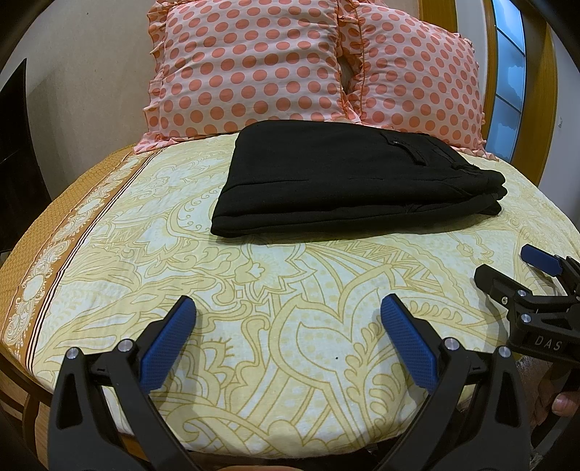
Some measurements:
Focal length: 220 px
- Is the spot at pixel (219, 107) nearer the camera than the spot at pixel (121, 143) is?
- yes
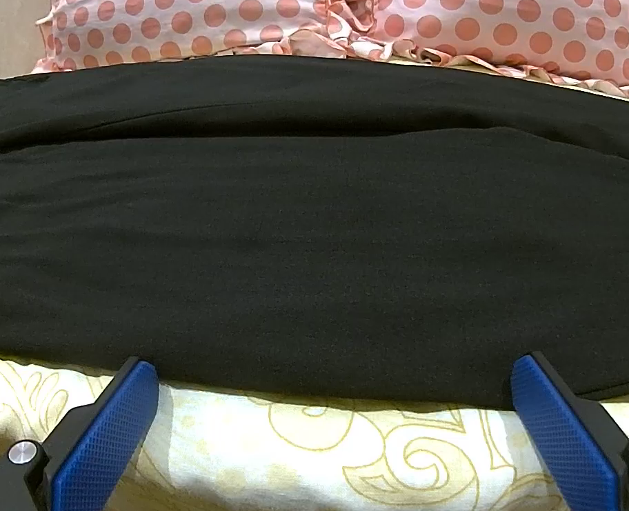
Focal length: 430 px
- Is the spot at pixel (287, 350) nearer the camera than the spot at pixel (56, 294) is?
- yes
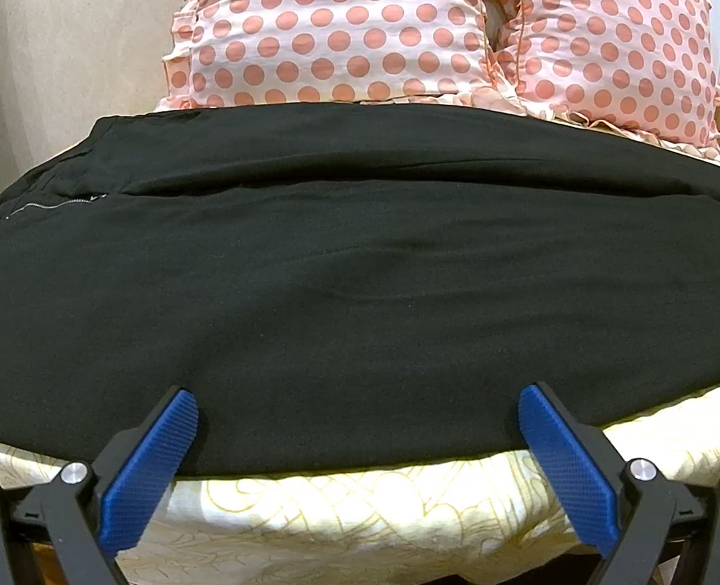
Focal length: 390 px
- Is the spot at pixel (117, 118) nearer the camera than the spot at pixel (416, 120) is?
- no
